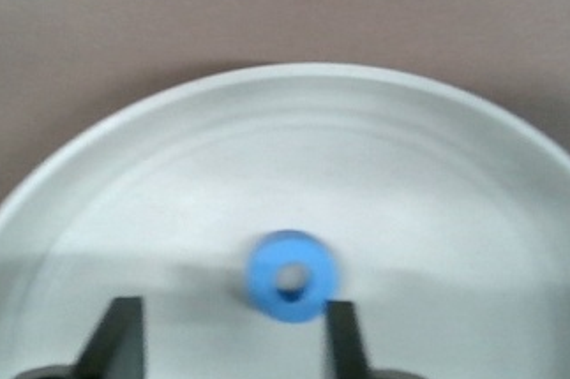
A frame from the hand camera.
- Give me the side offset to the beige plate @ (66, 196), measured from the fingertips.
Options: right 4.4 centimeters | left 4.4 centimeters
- left 4.4 centimeters
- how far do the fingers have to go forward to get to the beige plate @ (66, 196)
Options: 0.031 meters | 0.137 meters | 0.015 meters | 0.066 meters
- 0.015 meters
